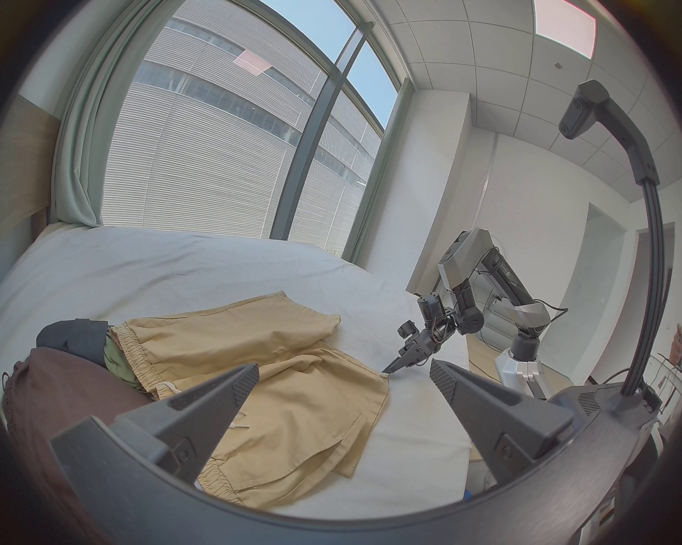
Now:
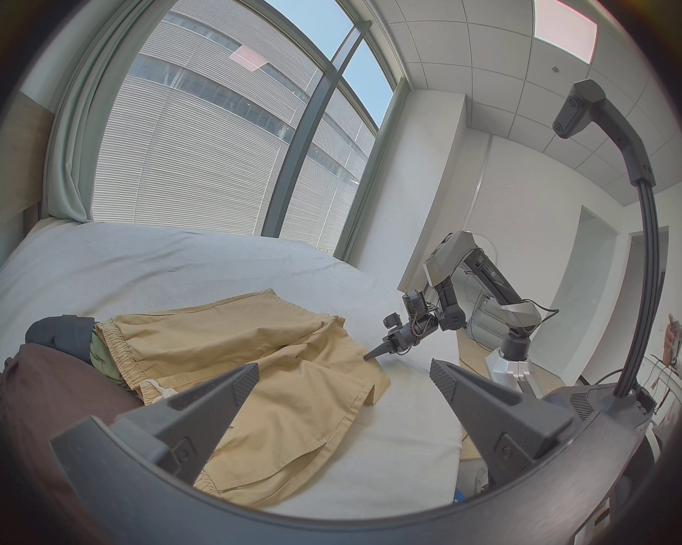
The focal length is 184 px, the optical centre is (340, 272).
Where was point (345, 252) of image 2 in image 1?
[354, 253]
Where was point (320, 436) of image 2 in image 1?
[335, 433]
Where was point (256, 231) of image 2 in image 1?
[265, 234]
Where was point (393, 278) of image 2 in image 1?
[402, 279]
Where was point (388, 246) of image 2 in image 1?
[396, 247]
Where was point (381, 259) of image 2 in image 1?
[389, 260]
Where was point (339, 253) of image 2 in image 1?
[347, 254]
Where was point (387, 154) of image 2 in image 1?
[393, 155]
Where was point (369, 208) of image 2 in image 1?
[376, 209]
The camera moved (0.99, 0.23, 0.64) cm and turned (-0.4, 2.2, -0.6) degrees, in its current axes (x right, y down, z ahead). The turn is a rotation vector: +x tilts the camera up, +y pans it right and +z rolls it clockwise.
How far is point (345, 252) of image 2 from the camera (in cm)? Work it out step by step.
In image 1: (354, 253)
Lens distortion: small
With the camera's turn undone = (354, 253) rotated by (0.4, -2.2, 0.6) degrees = (347, 252)
Parallax in x = 347 - 345 = 2 px, too small to triangulate
Estimated depth ~ 228.9 cm
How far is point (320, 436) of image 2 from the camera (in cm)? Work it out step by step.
In image 1: (335, 433)
Lens distortion: too large to triangulate
Estimated depth ~ 20.7 cm
